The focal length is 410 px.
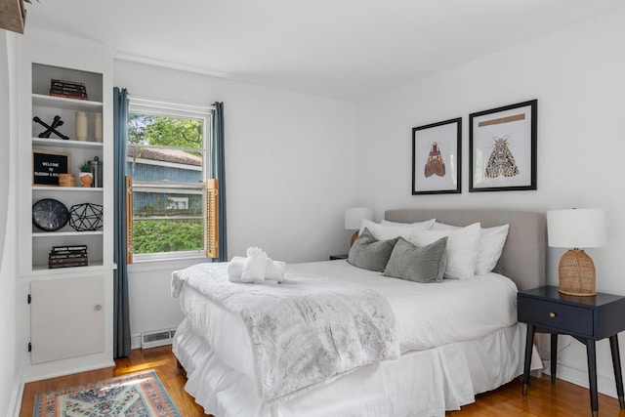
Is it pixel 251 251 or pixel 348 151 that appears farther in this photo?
pixel 348 151

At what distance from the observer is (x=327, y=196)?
5008 mm

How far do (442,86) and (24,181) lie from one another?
12.1ft

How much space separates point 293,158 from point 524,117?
2403 mm

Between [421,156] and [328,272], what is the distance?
169 centimetres

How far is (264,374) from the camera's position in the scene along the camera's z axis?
1.89 meters

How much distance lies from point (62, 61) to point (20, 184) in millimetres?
1030

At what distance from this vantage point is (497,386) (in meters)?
2.85

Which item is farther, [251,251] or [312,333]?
[251,251]

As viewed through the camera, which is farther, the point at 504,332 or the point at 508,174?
the point at 508,174

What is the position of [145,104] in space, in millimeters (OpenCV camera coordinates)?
(-1589, -982, 3908)

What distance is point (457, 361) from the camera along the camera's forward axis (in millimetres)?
2627

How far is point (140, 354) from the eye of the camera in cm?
364

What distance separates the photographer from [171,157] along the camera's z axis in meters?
4.13

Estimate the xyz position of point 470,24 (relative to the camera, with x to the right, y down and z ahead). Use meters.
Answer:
(1.16, -1.35, 3.02)

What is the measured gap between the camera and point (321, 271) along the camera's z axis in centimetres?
341

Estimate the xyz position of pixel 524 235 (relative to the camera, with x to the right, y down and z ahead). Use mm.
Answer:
(1621, 209, 3145)

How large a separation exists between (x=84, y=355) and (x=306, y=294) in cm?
217

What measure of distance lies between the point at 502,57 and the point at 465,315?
2235mm

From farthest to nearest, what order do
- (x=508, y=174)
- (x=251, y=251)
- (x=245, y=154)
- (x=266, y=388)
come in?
(x=245, y=154), (x=508, y=174), (x=251, y=251), (x=266, y=388)

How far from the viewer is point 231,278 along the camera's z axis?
2.73 m

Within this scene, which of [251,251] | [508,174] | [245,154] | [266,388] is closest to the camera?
[266,388]

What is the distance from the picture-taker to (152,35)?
326cm
